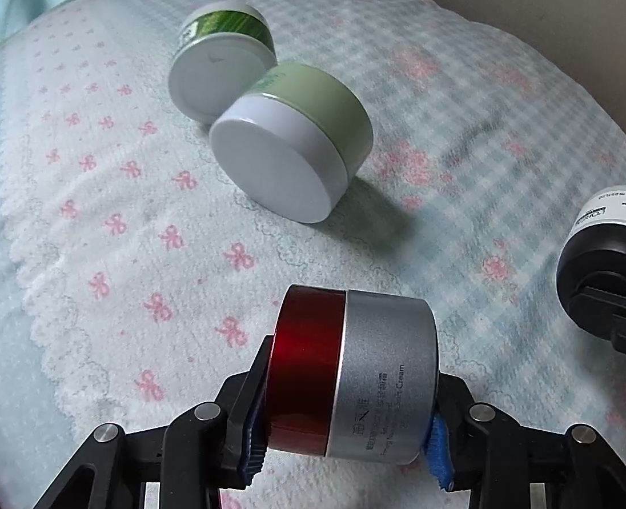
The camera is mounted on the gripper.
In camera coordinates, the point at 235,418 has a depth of 72 mm.
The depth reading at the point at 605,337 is 97 mm.
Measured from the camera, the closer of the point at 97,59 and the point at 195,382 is the point at 195,382.
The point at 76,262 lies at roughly 161 mm from the camera.
